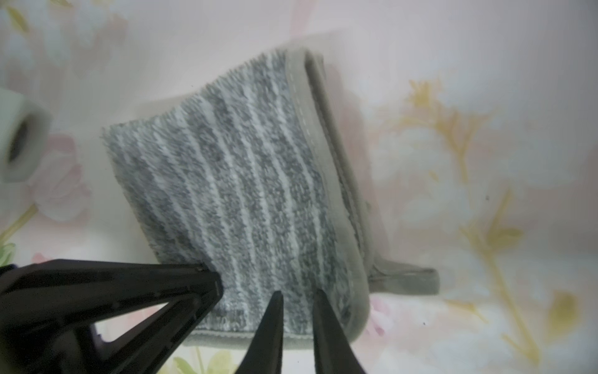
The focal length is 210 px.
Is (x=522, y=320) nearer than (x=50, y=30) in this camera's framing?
Yes

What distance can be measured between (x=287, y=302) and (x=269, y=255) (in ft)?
0.094

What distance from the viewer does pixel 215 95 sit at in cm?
9.8

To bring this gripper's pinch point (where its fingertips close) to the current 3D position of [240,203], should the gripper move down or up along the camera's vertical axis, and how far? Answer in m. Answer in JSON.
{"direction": "up", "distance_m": 0.041}

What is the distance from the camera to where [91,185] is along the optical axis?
0.526 ft

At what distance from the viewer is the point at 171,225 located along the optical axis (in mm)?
122

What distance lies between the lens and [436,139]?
104 mm

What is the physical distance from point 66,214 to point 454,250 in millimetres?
276

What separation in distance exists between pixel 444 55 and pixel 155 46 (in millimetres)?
167

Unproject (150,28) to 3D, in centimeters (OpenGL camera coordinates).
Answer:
(-9.3, 9.3, -13.4)

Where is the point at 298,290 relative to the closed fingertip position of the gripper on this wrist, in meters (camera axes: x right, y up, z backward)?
(0.000, -0.006, -0.023)

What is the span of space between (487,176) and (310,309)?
11.1cm

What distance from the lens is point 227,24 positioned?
12.1 centimetres

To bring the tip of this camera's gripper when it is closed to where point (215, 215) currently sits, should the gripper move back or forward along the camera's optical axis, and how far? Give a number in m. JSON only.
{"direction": "forward", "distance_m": 0.020}

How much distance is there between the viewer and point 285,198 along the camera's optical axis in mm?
108

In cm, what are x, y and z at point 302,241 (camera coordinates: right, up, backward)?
(0.4, -2.9, -11.2)

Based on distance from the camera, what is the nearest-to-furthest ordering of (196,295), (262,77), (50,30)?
(262,77) → (196,295) → (50,30)

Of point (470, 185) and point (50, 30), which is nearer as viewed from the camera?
point (470, 185)

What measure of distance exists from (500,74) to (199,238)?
0.561 feet

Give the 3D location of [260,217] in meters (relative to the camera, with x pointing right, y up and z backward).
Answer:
(-0.019, -0.017, -0.112)

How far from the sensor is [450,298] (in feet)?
0.368

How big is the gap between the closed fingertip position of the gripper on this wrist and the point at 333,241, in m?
0.032

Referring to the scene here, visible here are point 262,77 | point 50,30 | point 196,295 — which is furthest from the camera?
point 50,30

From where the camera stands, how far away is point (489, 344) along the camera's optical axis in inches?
4.37

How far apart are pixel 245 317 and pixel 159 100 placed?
0.464 ft

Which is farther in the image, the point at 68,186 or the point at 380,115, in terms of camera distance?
the point at 68,186

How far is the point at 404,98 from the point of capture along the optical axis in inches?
4.15
